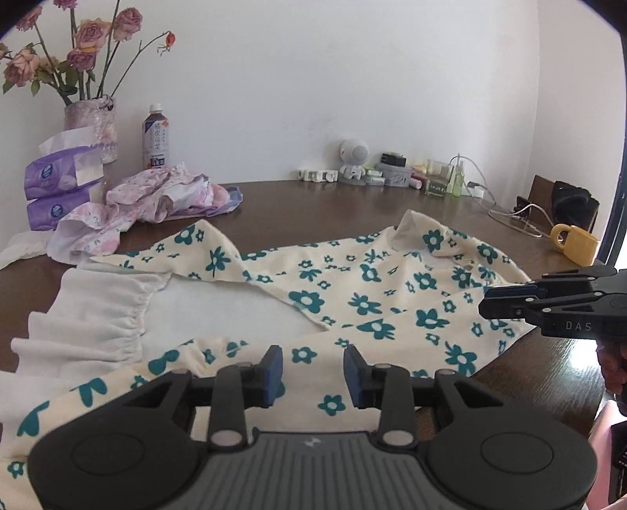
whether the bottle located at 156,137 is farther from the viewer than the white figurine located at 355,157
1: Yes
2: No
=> 2
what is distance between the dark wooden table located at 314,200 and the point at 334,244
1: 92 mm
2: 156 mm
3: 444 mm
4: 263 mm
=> 4
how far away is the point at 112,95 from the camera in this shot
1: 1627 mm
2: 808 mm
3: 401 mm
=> 3
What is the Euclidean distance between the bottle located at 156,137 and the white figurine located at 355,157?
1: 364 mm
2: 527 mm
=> 2
